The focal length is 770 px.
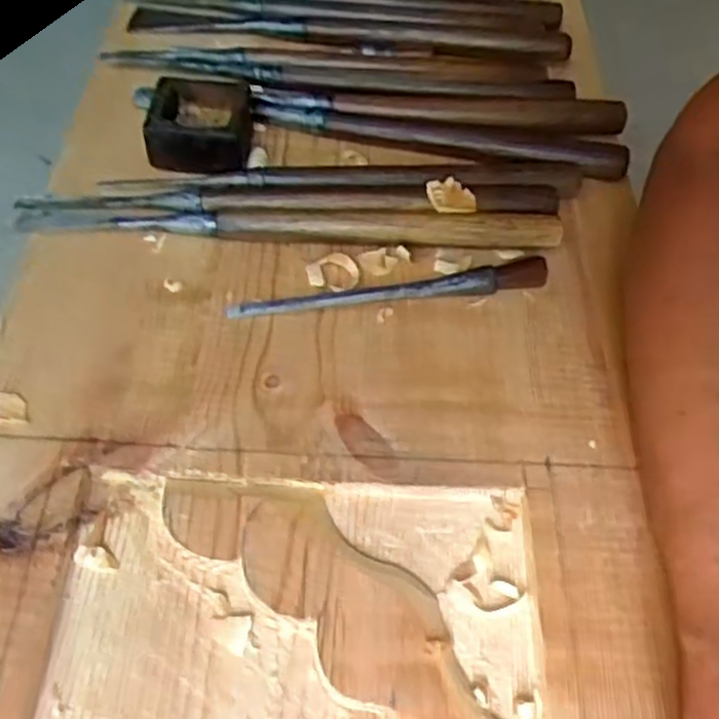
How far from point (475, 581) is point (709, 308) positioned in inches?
5.22

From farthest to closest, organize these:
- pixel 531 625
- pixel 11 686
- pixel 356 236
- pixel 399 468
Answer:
pixel 356 236
pixel 399 468
pixel 531 625
pixel 11 686

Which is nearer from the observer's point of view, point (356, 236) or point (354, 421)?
point (354, 421)

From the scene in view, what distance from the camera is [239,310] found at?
13.44 inches

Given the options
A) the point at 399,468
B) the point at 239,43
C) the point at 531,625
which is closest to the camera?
the point at 531,625

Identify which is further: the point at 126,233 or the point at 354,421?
the point at 126,233

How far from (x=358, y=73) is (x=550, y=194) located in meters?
0.140

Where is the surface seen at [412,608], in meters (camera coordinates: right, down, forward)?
(0.019, 0.088, 0.270)

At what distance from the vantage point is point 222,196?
368 millimetres

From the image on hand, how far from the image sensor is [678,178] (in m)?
0.307

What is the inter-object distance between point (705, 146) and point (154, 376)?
9.47 inches

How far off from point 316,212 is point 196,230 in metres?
0.058

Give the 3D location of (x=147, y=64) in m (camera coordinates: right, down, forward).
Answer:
(-0.122, -0.170, 0.441)

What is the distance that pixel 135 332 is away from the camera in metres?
0.332

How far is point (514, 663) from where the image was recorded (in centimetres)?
26.6

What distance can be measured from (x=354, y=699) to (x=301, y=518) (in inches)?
2.62

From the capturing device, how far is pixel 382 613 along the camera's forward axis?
0.880 ft

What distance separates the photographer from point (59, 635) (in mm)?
262

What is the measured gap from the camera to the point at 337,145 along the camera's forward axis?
41.0cm

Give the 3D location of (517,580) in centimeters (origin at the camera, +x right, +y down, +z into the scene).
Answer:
(5.8, 8.2, 28.3)

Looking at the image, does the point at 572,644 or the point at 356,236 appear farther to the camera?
the point at 356,236

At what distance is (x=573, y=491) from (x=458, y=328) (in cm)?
8.9

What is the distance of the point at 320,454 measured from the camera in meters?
0.304
